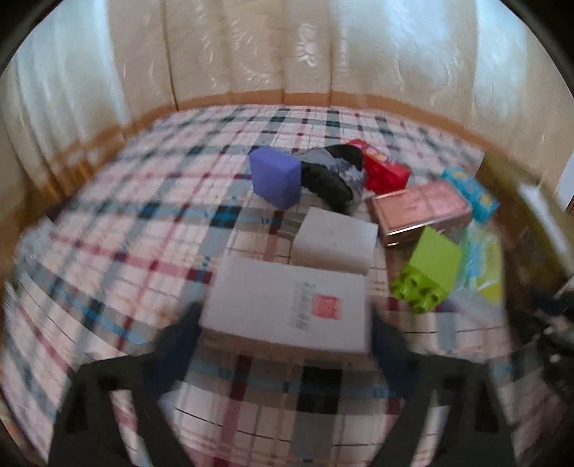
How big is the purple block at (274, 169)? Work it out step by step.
Actual span ≈ 4.5 cm
Opposite edges: (274, 149), (275, 206)
Span in pixels = √((275 - 274)² + (206 - 149)²) = 57 px
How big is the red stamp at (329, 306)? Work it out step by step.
Actual span ≈ 1.2 cm
Opposite edges: (312, 305), (339, 308)
Span in pixels = √((339 - 312)² + (308 - 305)²) = 27 px
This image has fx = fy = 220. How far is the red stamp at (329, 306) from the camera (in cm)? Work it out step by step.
Depth = focal length · actual span / span in pixels = 220 · 1.2 / 27 = 9.8 cm
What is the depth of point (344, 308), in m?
0.096
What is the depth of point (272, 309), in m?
0.095
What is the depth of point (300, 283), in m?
0.103
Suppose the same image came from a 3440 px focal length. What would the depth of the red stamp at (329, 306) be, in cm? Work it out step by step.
Depth = focal length · actual span / span in pixels = 3440 · 1.2 / 27 = 152.9 cm
